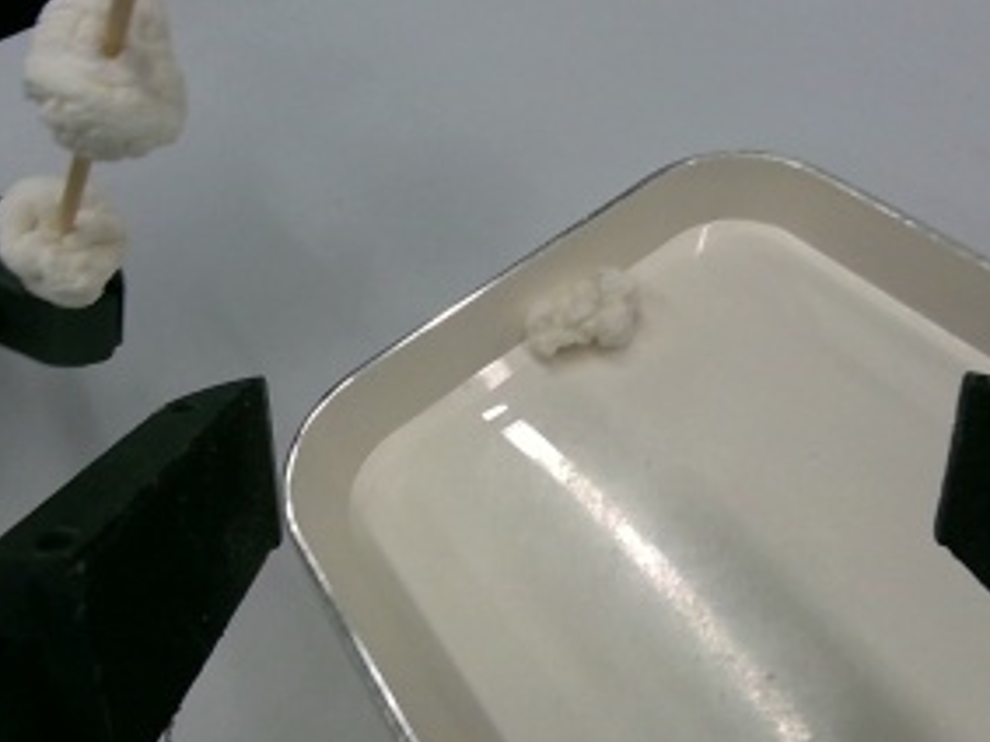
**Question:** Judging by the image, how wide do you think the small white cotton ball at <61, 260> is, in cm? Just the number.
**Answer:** 2.3

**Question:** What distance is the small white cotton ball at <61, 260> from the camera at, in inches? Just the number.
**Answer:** 5.3

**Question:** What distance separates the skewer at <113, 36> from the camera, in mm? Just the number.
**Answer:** 108

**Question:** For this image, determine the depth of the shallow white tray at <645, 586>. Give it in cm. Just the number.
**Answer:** 15.0

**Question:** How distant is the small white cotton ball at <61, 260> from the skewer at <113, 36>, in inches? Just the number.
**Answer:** 1.8

